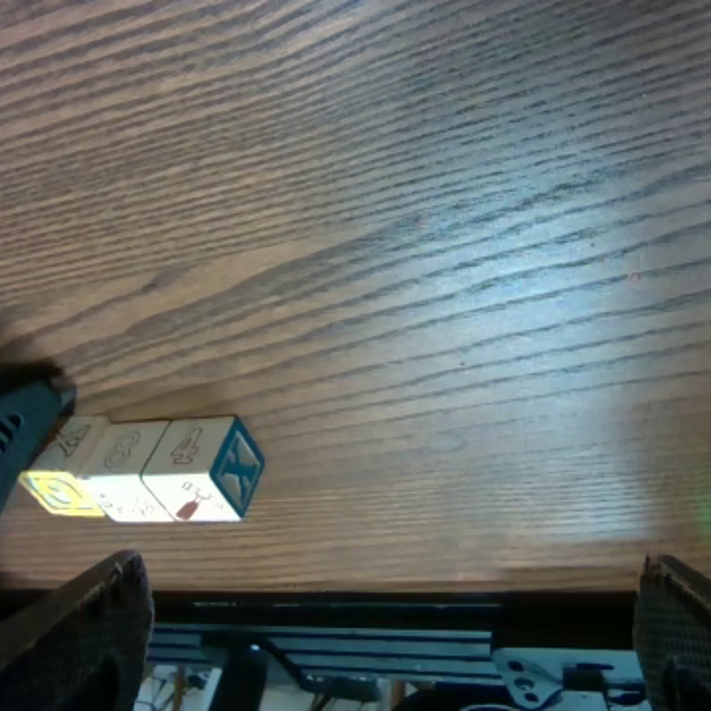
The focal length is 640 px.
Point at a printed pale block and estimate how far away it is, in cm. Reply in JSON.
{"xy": [46, 480], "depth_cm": 25.8}
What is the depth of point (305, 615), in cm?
34.0
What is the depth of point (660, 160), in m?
0.153
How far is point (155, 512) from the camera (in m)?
0.255
